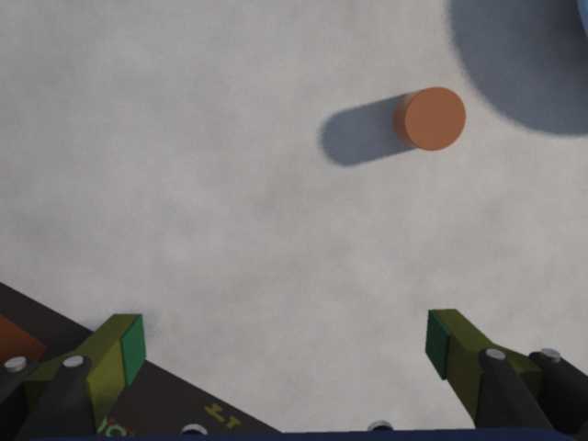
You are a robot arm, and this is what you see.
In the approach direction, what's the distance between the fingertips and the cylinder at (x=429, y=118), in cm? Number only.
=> 5.6
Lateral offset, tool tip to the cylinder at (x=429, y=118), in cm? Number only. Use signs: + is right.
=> 6.4
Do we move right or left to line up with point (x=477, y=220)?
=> right
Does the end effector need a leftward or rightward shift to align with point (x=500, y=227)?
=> right
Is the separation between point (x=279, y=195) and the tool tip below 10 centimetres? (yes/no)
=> Yes
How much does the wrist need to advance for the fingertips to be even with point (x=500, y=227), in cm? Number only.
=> 7.7
